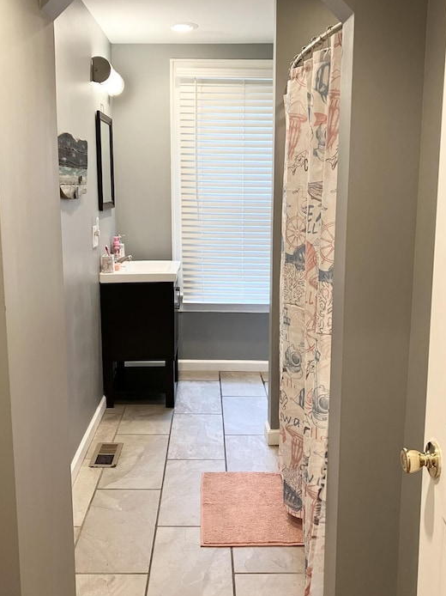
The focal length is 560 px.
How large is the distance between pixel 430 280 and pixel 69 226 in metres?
1.89

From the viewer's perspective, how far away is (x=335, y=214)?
68.8 inches

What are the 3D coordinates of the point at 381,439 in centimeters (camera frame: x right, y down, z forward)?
(46, 41, 168)

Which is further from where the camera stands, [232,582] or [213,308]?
[213,308]

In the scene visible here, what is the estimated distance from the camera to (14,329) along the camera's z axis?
1237 mm

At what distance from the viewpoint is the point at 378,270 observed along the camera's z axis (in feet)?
5.22

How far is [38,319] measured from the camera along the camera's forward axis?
143 cm

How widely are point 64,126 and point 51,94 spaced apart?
46.5 inches

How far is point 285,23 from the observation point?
2872 mm

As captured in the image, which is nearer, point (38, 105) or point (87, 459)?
point (38, 105)

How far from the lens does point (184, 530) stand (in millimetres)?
2529

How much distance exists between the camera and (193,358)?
4579 mm

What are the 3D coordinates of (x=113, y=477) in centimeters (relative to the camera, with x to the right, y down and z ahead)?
(-57, 94, 295)

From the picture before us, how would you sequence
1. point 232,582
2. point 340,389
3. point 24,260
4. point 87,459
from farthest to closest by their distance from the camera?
point 87,459
point 232,582
point 340,389
point 24,260

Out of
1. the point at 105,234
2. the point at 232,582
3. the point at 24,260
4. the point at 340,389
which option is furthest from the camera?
the point at 105,234

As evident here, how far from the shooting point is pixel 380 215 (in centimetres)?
157

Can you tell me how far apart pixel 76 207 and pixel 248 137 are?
175 cm

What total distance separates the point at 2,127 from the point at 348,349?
1073 millimetres

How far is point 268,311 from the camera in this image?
4458 millimetres

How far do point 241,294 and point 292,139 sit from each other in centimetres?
220

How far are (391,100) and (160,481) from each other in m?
2.18

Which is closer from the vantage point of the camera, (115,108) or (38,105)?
(38,105)

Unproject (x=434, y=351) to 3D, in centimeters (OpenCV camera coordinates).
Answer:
(41, 10, 111)
